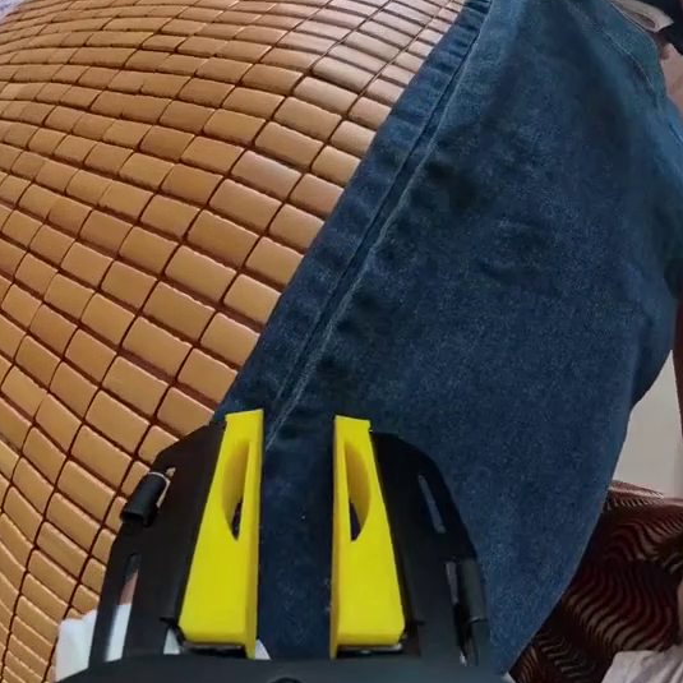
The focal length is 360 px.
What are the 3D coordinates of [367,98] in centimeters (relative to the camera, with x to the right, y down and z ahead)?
(2.3, -18.6, 24.7)

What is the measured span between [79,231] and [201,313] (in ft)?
0.423

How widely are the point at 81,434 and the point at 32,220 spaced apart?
18.9 cm

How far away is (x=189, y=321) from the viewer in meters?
0.215

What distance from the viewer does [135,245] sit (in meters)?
0.222

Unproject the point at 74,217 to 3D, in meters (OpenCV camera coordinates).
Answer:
(-0.200, -0.107, 0.226)

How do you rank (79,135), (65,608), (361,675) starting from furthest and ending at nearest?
(79,135), (65,608), (361,675)

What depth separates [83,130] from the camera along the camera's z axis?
242 millimetres

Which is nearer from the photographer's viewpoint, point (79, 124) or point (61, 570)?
point (61, 570)

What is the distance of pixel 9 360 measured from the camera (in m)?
0.203

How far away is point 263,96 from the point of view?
24.5 centimetres

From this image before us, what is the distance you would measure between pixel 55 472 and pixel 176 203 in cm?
20.7

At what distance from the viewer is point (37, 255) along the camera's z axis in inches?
8.64

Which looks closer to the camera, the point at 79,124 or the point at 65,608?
the point at 65,608

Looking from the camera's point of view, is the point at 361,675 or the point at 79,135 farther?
the point at 79,135

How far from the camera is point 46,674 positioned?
0.144 meters

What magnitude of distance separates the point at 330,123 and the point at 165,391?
0.219 metres

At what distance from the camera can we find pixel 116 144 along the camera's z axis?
24.0 centimetres

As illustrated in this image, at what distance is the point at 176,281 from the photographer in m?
0.219

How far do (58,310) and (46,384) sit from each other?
0.180 feet

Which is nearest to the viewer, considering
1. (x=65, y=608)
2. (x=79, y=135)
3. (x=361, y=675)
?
(x=361, y=675)

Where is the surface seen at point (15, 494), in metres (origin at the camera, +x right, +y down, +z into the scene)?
(-0.244, 0.103, 0.180)

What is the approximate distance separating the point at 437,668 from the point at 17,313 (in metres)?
0.327
